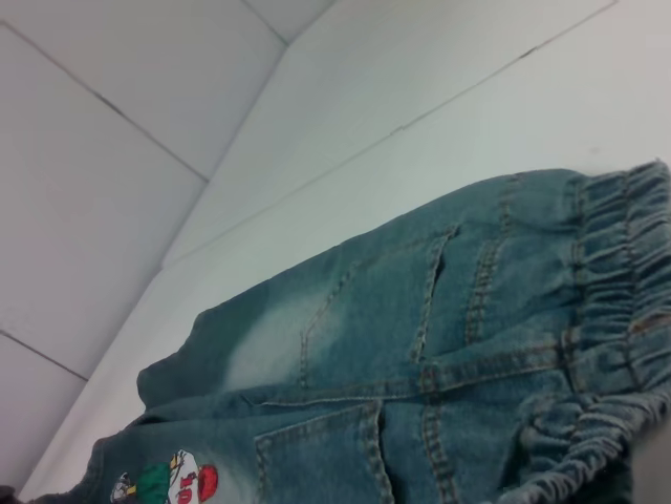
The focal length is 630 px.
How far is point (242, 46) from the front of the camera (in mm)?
1221

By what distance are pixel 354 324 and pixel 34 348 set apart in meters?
0.65

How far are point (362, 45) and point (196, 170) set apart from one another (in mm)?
389

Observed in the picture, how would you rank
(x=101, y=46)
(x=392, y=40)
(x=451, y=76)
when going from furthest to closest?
1. (x=101, y=46)
2. (x=392, y=40)
3. (x=451, y=76)

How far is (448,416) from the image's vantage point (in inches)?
11.95

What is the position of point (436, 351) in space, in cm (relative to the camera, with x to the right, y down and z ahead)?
(5.3, 5.5, 35.4)

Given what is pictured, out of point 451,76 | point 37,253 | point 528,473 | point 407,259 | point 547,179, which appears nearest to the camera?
point 528,473

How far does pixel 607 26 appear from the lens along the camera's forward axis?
0.43 m

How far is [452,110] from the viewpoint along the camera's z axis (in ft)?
1.76

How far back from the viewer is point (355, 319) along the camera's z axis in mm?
440

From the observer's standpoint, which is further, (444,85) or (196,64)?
(196,64)

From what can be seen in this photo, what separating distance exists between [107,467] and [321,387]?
24.2 cm

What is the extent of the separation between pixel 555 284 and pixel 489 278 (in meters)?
0.05

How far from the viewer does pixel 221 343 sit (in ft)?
1.98

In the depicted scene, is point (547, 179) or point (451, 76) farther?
point (451, 76)

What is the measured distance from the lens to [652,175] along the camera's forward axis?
30.9 centimetres

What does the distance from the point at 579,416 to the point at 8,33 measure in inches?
39.25

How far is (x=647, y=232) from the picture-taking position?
0.956ft

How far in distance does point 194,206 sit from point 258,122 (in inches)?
7.27

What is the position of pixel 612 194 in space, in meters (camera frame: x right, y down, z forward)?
(0.136, -0.029, 0.320)

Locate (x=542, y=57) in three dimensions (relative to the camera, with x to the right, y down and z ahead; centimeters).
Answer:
(14.9, -14.5, 47.3)

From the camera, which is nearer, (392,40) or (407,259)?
(407,259)

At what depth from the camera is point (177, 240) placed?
1035 mm
